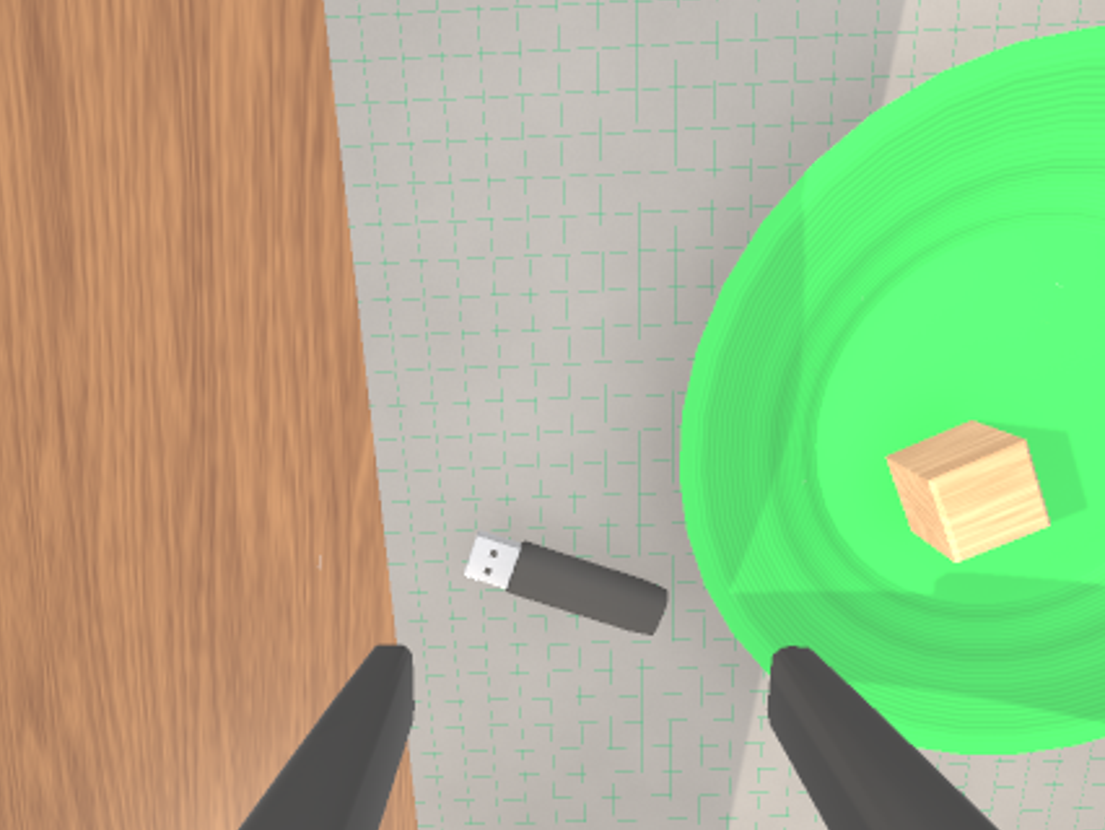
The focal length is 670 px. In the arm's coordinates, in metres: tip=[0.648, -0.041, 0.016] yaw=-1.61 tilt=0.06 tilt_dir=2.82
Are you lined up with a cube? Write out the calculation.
Cube: pixel (968, 488)
Going straight down, the gripper lands at: (581, 572)
Offset right in the image ≈ 0.085 m
Offset up in the image ≈ 0.030 m
Image right, in the arm's axes = (cos(yaw), sin(yaw)) = (cos(-1.61), sin(-1.61)) = (-0.039, -0.999)
Image up, in the arm's axes = (-sin(yaw), cos(yaw)) = (0.999, -0.039)
Move = offset right × image right + offset up × image up = 0.085 × (-0.039, -0.999) + 0.030 × (0.999, -0.039) = (0.027, -0.086) m
New position = tip + move = (0.648, -0.041) + (0.027, -0.086) = (0.675, -0.127) m
Length of the move = √(0.027² + (-0.086)²) = 0.090 m
Lined up (within 0.02 m)? 0.090 ≥ 0.02, so no
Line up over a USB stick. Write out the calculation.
USB stick: pixel (566, 582)
Going straight down, the gripper lands at: (581, 572)
Offset right in the image ≈ -0.003 m
Offset up in the image ≈ -0.002 m
Image right, in the arm's axes = (cos(yaw), sin(yaw)) = (cos(-1.61), sin(-1.61)) = (-0.039, -0.999)
Image up, in the arm's axes = (-sin(yaw), cos(yaw)) = (0.999, -0.039)
Move = offset right × image right + offset up × image up = -0.003 × (-0.039, -0.999) + (-0.002) × (0.999, -0.039) = (-0.002, 0.003) m
New position = tip + move = (0.648, -0.041) + (-0.002, 0.003) = (0.646, -0.038) m
Length of the move = √((-0.002)² + 0.003²) = 0.004 m
Already lined up (within 0.02 m)? 0.004 < 0.02, so yes
